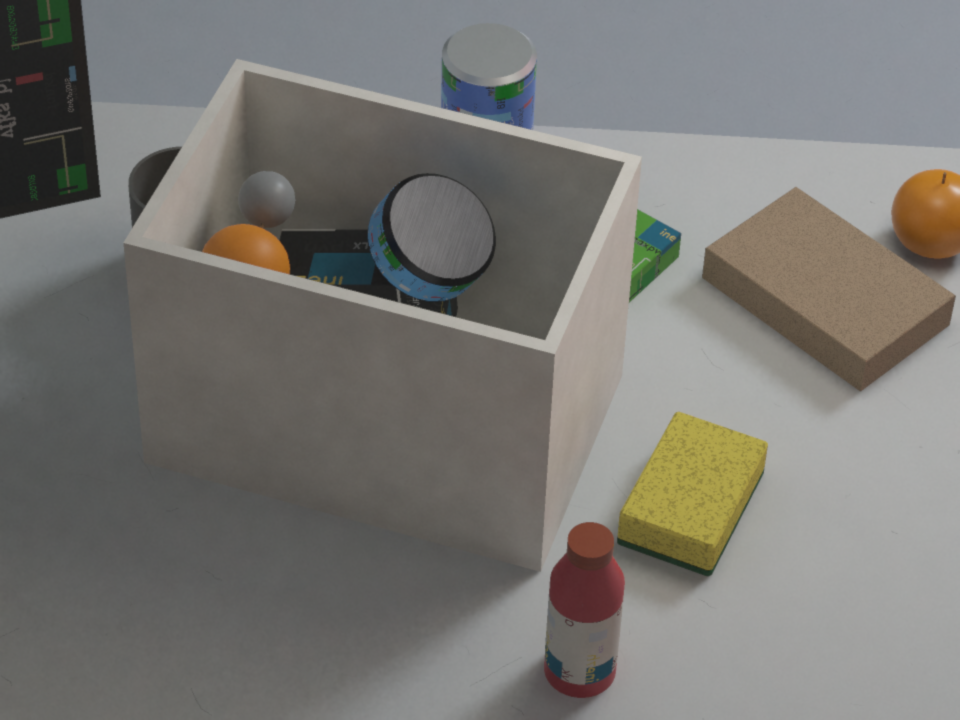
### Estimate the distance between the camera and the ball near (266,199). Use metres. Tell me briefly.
Somewhere near 1.93m.

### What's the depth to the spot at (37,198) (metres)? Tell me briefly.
1.98m, roughly.

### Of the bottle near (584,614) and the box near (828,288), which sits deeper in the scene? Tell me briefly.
The box is more distant.

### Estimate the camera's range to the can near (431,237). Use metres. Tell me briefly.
Roughly 1.90m from the viewpoint.

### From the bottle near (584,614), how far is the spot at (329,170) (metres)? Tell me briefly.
~0.41m

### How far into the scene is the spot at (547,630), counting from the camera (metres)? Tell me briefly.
Somewhere near 1.85m.

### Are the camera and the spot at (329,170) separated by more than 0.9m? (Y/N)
Y.

